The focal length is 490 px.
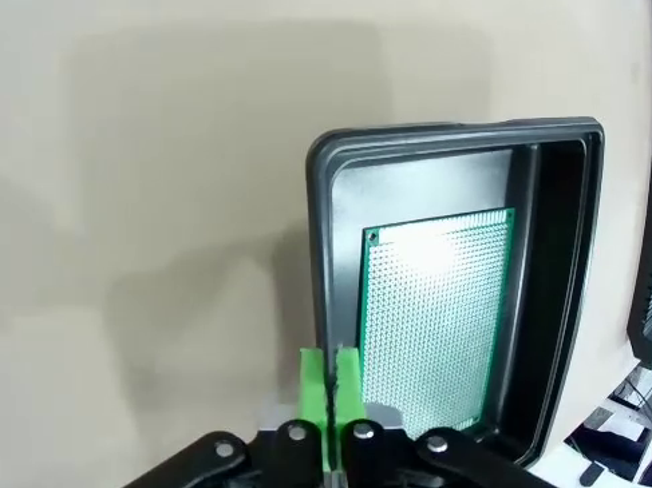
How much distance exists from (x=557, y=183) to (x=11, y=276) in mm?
205

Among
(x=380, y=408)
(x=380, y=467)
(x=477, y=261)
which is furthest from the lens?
(x=477, y=261)

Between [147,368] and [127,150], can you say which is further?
[147,368]

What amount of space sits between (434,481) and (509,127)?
0.10 meters

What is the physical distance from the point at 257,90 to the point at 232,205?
47 millimetres

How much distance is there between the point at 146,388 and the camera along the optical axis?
189 millimetres

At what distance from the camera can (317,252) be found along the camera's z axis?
4.75 inches

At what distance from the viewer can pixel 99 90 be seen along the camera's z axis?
0.15m

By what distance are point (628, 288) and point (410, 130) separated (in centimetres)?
48.9

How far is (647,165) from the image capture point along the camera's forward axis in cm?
43.1

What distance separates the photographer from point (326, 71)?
19.7 centimetres

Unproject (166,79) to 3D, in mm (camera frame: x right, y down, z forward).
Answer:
(-58, -60, 162)

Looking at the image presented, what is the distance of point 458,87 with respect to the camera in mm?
243

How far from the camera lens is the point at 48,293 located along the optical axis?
0.515ft

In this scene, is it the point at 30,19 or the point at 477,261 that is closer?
the point at 30,19

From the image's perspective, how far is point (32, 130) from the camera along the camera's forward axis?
0.459ft

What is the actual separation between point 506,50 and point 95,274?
0.820ft

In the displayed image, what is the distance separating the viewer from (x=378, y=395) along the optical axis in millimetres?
179

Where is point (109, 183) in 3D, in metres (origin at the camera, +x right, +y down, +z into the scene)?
(-0.078, -0.021, 0.161)

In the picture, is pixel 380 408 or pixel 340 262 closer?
pixel 380 408

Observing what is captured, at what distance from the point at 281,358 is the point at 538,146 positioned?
0.486ft

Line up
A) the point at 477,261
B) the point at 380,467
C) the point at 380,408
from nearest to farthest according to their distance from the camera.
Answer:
the point at 380,467
the point at 380,408
the point at 477,261

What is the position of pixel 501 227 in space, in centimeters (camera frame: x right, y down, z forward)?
(6.6, -0.6, 17.4)
